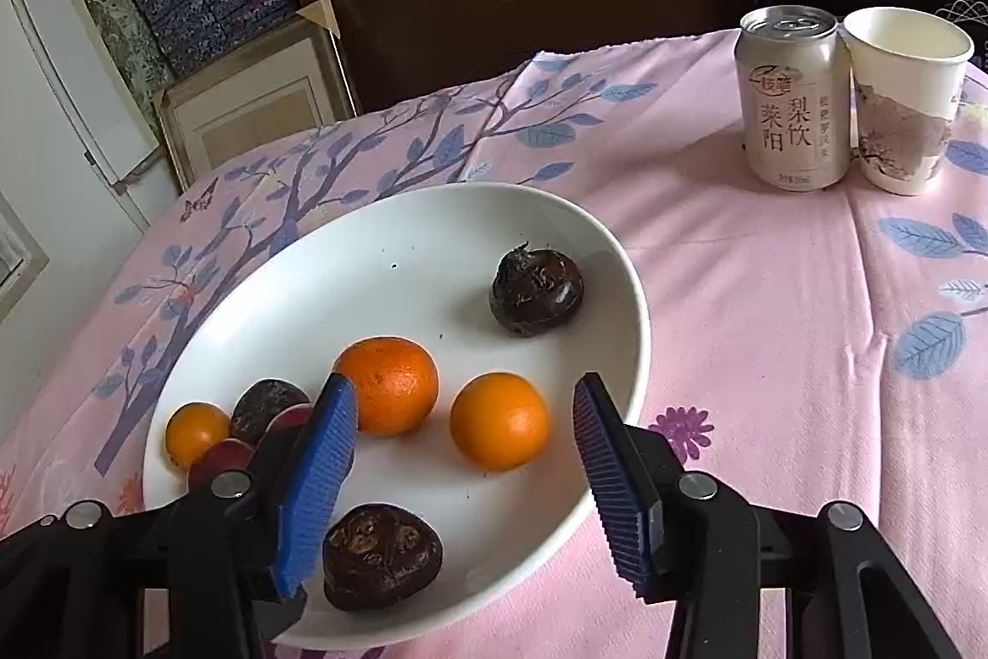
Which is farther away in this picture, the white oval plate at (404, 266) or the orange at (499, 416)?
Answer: the white oval plate
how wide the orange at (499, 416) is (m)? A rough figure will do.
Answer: about 0.03 meters
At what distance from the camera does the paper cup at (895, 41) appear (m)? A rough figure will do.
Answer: about 0.19 meters
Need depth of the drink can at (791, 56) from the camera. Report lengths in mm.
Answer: about 201 millimeters
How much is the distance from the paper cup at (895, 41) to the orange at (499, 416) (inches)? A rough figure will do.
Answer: about 11 inches
